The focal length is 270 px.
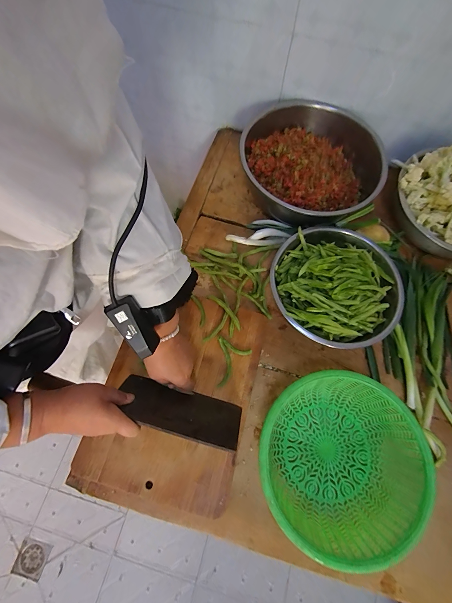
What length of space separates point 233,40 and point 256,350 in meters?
0.60

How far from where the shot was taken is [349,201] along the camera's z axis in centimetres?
54.8

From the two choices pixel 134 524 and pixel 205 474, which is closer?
pixel 205 474

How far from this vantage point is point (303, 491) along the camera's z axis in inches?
15.93

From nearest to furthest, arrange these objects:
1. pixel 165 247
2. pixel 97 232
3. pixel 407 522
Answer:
1. pixel 97 232
2. pixel 165 247
3. pixel 407 522

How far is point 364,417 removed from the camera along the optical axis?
43.6cm

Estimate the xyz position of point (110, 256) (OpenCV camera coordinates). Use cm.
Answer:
(-11.8, -4.6, 27.1)

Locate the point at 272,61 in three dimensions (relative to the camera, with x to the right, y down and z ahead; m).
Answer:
(0.092, -0.476, 0.528)

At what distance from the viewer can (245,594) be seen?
0.89 metres

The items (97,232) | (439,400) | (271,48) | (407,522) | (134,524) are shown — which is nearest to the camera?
(97,232)

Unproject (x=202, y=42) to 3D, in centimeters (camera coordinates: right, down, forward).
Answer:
(-4.6, -51.8, 53.2)

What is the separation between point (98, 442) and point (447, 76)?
35.85 inches

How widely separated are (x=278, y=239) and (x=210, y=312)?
0.684 feet

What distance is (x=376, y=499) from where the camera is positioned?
0.40 m

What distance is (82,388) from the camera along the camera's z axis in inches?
12.96

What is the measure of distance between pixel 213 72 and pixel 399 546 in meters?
0.87

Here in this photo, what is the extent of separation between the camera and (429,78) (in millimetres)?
532

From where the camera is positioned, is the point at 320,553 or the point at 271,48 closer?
the point at 320,553

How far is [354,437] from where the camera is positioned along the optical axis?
0.43m

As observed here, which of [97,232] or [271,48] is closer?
[97,232]

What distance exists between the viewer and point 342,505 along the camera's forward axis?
15.79 inches

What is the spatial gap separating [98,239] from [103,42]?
0.15m

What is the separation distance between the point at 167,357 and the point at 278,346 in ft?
0.69
